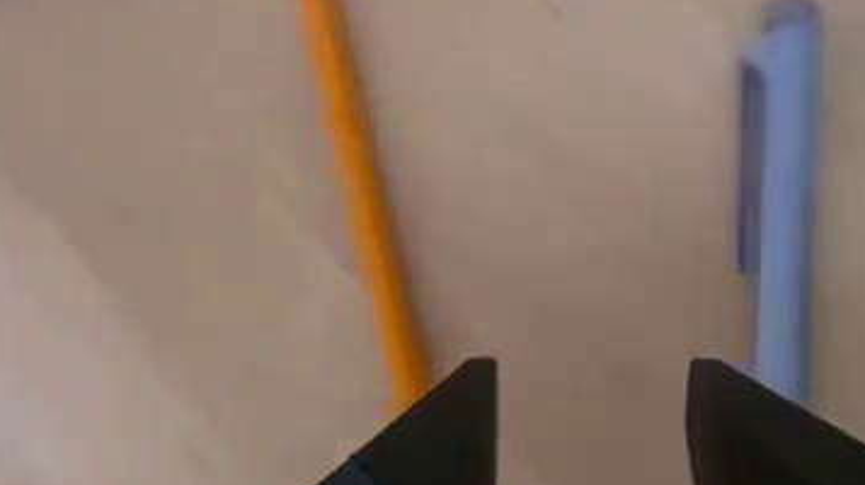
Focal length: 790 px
Is the bluish pen @ (776, 183) sitting more than 2 cm off the gripper's centerline? (yes/no)

yes

Which side of the orange pencil @ (359, 183) are the jaws on in the picture, left or right?

right

